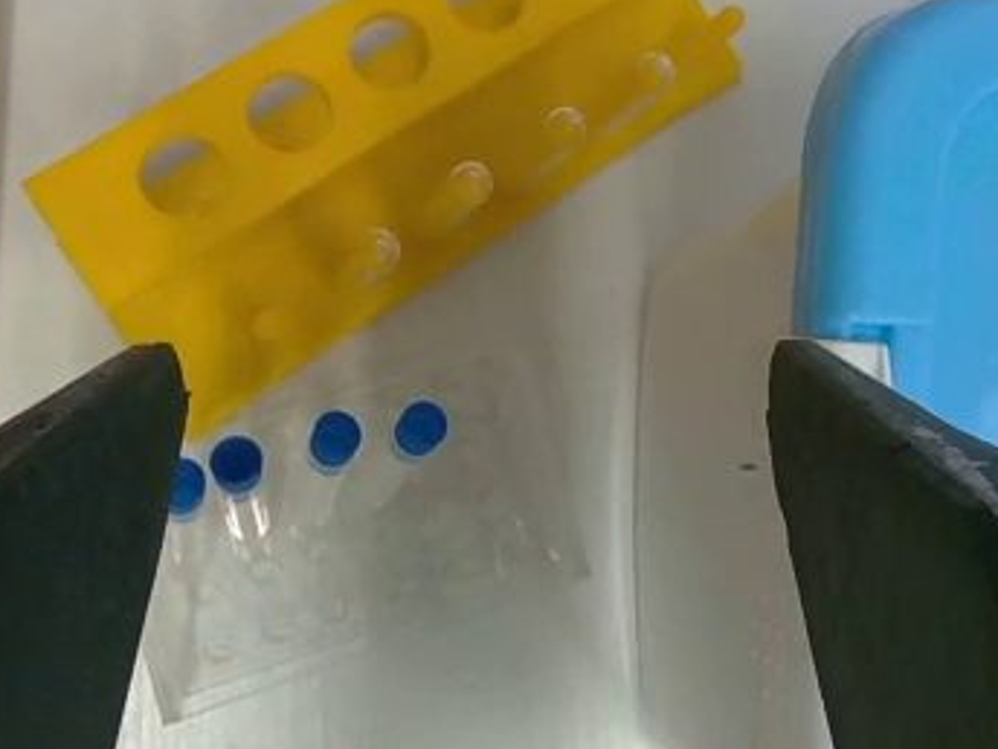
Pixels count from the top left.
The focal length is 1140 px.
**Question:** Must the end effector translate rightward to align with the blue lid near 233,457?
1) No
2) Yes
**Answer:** 1

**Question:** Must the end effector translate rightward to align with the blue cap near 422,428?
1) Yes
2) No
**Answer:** 2

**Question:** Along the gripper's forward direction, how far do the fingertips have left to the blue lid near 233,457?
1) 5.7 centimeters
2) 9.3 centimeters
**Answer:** 1

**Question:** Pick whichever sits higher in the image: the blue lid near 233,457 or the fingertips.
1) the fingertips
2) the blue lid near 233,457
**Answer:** 1

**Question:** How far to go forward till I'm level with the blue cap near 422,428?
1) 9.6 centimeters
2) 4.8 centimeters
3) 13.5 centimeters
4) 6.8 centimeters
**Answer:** 4

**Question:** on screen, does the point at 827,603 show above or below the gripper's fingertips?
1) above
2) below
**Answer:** 2

